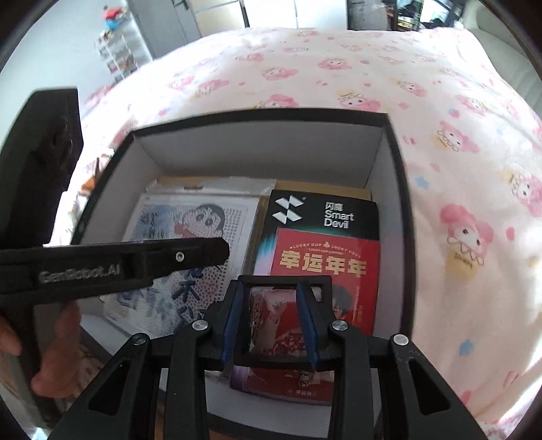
What's nearer the camera in this picture, the box near column 396, row 189 or the red card near column 325, row 267? Use a full sentence.
=> Of the red card near column 325, row 267 and the box near column 396, row 189, the one nearer the lens is the box.
How far does the camera sit from the pink-printed bed near column 338, row 67? Use a full sentence.
=> In this image, the depth of the pink-printed bed near column 338, row 67 is roughly 14.4 in.
For this image, determine the depth of the spot at pixel column 340, row 155. Use a full sentence.
=> From the viewpoint of this photo, the spot at pixel column 340, row 155 is 7.4 in away.
The spot at pixel column 184, row 303 — depth? Use a full sentence.
=> The spot at pixel column 184, row 303 appears at a camera distance of 6.6 in.
Tell me how far into the scene the spot at pixel column 184, row 176 sits, measured from the camera. Use a full sentence.
=> From the lens, the spot at pixel column 184, row 176 is about 10.1 in away.
Tell me how far into the scene the spot at pixel column 358, row 347 sits, measured from the camera. Use a full sentence.
=> The estimated depth of the spot at pixel column 358, row 347 from the camera is 2.4 in.
